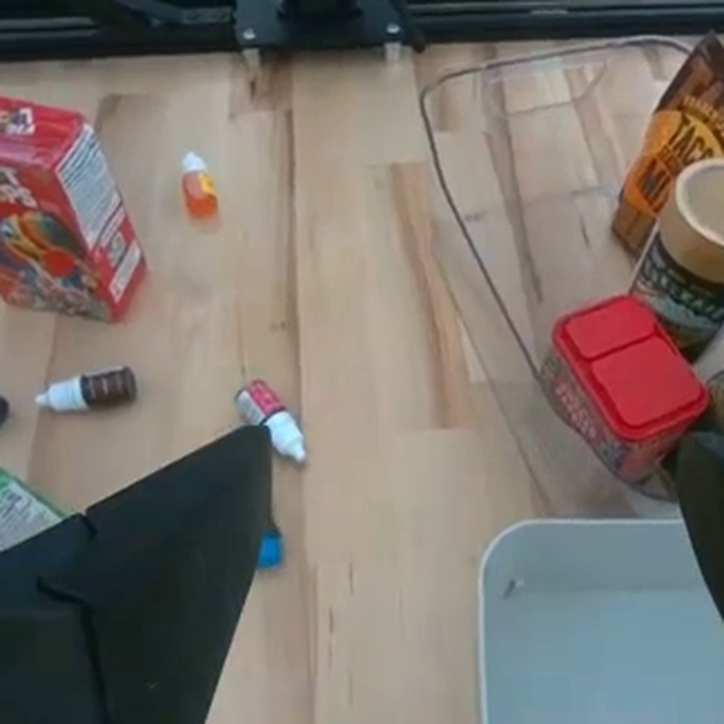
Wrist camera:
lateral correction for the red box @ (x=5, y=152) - left: 7.8 in
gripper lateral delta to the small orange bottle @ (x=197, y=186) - left: 6.0 in
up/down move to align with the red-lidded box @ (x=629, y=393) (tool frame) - down: 3.0 in
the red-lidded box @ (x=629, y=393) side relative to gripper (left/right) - right
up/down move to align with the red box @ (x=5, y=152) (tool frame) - up: 0.7 in
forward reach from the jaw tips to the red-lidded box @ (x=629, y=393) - 7.1 in
